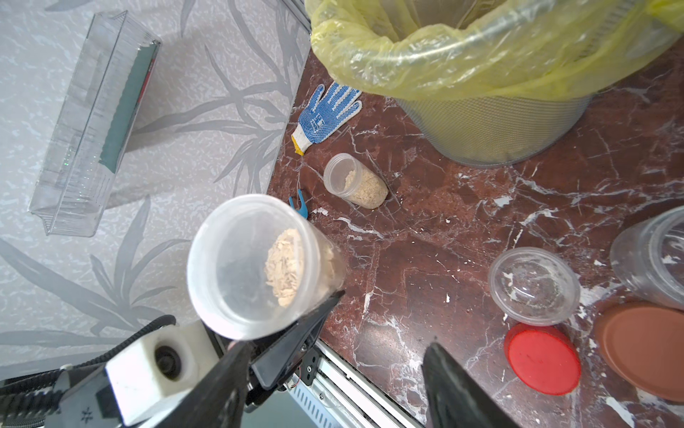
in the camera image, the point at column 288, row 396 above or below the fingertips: below
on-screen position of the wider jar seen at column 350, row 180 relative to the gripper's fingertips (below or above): above
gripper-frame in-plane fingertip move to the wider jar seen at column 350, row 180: right by 23 mm and down by 40 mm
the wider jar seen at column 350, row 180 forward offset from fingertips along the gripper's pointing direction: 312 mm
